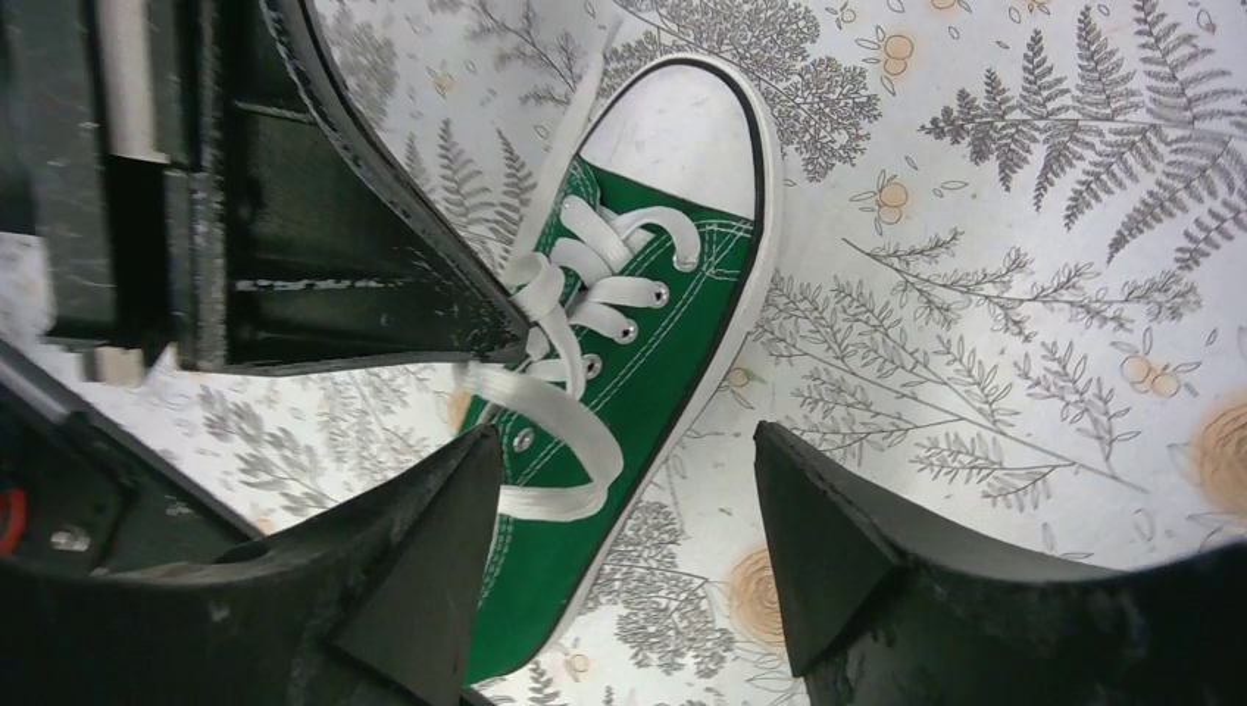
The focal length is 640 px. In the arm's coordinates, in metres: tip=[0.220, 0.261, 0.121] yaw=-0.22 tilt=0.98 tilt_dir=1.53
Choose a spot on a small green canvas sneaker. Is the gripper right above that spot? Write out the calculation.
Small green canvas sneaker: at (643, 256)
Where the gripper would land: (699, 426)
Error right in the picture ~ -0.014 m
Error up in the picture ~ 0.061 m
Picture right, in the arm's axes = (cos(yaw), sin(yaw)) = (cos(-0.22), sin(-0.22)) = (0.976, -0.218)
Picture up, in the arm's axes = (-sin(yaw), cos(yaw)) = (0.218, 0.976)
Move = error right * picture right + error up * picture up = -0.014 * (0.976, -0.218) + 0.061 * (0.218, 0.976) = (0.000, 0.063) m
New position = tip + move = (0.220, 0.261) + (0.000, 0.063) = (0.220, 0.324) m
Distance to move = sqrt(0.000**2 + 0.063**2) = 0.063 m
Lined up (within 0.02 m)? 0.063 >= 0.02, so no
